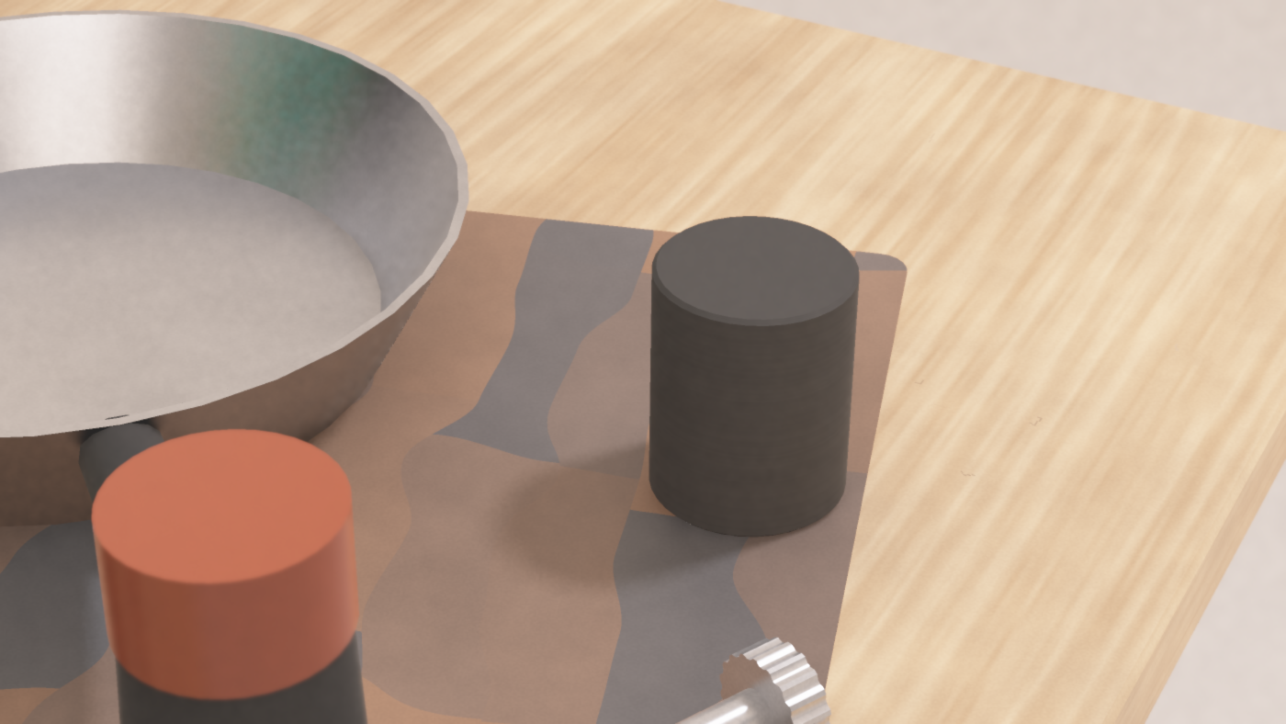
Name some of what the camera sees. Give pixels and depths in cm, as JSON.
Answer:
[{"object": "cylinder", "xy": [751, 374], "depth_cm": 64.7}]

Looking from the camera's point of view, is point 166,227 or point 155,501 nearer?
point 155,501

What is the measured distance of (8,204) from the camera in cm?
80.9

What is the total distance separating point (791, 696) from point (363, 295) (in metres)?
0.235

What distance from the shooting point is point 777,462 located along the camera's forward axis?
26.10 inches

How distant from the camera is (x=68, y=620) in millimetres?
645

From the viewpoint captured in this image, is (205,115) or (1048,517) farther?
(205,115)

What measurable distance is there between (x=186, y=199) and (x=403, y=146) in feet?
0.258

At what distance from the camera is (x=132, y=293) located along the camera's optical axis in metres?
0.766

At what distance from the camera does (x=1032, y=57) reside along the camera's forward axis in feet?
9.742

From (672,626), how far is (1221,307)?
0.738ft

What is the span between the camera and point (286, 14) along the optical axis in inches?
36.77

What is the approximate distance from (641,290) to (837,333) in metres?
0.136

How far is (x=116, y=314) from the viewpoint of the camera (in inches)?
29.79

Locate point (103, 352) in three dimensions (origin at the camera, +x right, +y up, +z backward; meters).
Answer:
(-0.154, 0.003, -0.740)

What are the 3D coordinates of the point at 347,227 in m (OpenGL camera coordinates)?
(-0.091, 0.041, -0.797)

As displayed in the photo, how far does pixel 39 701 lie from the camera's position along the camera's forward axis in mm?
620

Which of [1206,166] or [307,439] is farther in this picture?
[1206,166]
